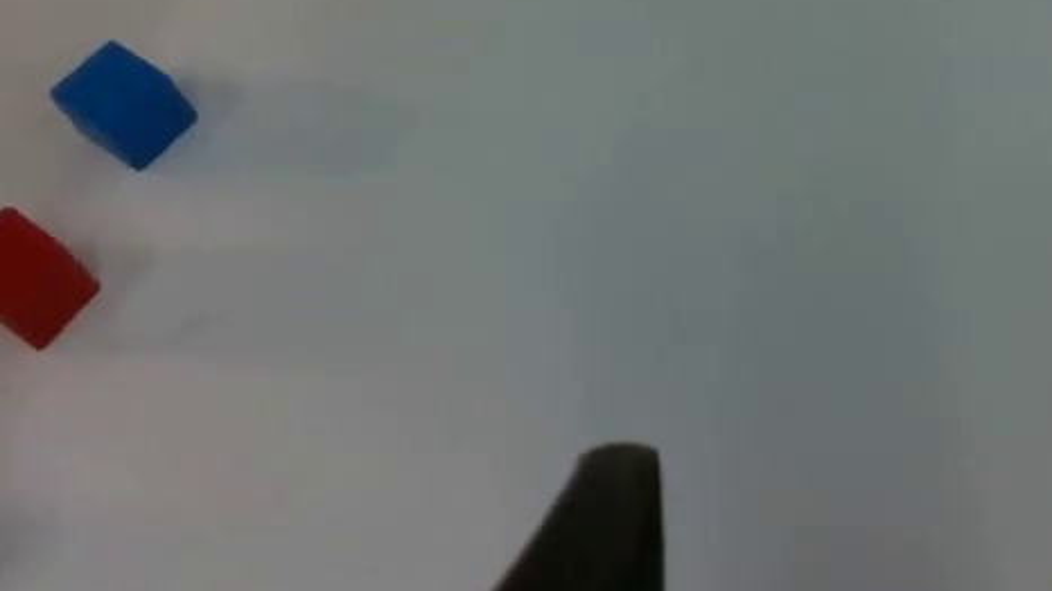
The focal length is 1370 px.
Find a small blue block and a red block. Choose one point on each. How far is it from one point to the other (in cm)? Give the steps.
Small blue block: pixel (118, 95), depth ≈ 47.5 cm
Red block: pixel (48, 285), depth ≈ 44.6 cm
Gap across the image ≈ 6.3 cm
Depth gap = 47.5 - 44.6 = 2.9 cm
Straight-line distance = √(gap across the image² + depth gap²) = √(6.3² + 2.9²) = 6.9 cm
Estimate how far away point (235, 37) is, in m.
0.522
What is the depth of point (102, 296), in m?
0.465
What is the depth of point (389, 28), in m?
0.524
